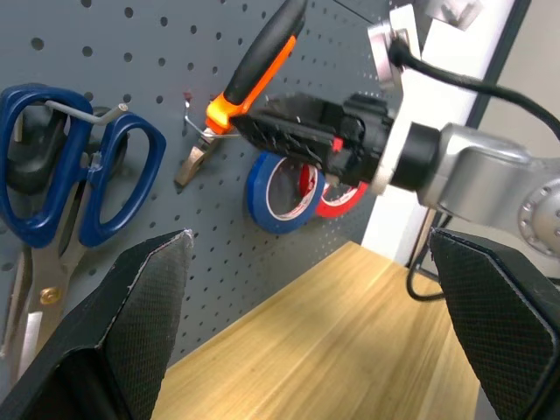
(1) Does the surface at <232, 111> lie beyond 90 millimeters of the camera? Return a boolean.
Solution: true
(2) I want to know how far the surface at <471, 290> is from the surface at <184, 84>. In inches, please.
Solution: approx. 9.3 inches
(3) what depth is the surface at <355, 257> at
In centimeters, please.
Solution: approx. 65.2 centimeters
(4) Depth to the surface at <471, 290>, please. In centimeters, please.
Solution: approx. 8.2 centimeters
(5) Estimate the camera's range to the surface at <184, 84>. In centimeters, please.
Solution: approx. 25.5 centimeters
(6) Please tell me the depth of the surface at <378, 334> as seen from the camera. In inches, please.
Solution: approx. 18.6 inches
